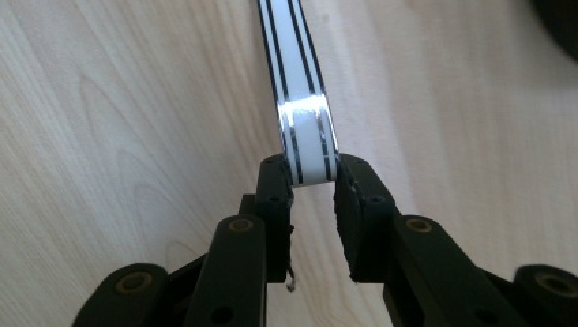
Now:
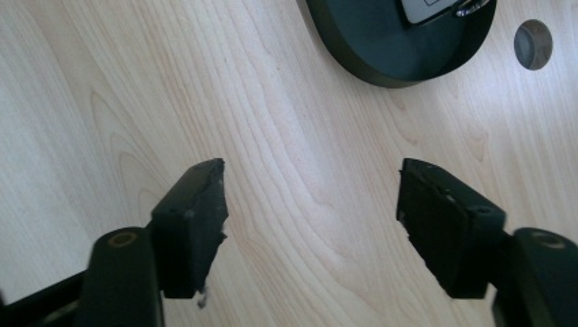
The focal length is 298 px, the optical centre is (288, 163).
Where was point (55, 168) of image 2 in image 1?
[34, 203]
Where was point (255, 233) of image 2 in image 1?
[342, 309]
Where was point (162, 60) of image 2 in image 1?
[208, 16]
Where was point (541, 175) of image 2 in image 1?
out of view
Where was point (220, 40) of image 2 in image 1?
out of view
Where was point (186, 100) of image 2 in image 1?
[248, 95]
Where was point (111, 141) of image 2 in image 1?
[120, 163]
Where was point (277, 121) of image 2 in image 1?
[406, 140]
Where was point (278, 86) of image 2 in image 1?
[420, 74]
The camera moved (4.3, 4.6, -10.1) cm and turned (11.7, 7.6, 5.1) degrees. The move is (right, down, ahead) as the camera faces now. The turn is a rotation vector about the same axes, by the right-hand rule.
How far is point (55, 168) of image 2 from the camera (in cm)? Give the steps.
Same point in image 1: (34, 203)
Lens distortion: small
Corrected for the turn = (34, 203) rotated by (-11.7, -7.6, -5.1) degrees = (-55, 308)
Shift in y = 308 - 168 = 140 px
Pixels from centre = 308 - 163 = 145 px
Depth = (focal length * move down - pixels from centre * move ahead) / shift = (298 * 4.6 - 145 * (-10.1)) / 140 = (1370.8 - (-1464.5)) / 140 = 2835.3 / 140 = 20.3 cm
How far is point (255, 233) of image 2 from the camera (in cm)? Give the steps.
Same point in image 1: (342, 309)
Lens distortion: small
Corrected for the turn = (342, 309) rotated by (-11.7, -7.6, -5.1) degrees = (323, 386)
Shift in y = 386 - 233 = 153 px
Pixels from centre = 386 - 163 = 223 px
Depth = (focal length * move down - pixels from centre * move ahead) / shift = (298 * 4.6 - 223 * (-10.1)) / 153 = (1370.8 - (-2252.3)) / 153 = 3623.1 / 153 = 23.7 cm
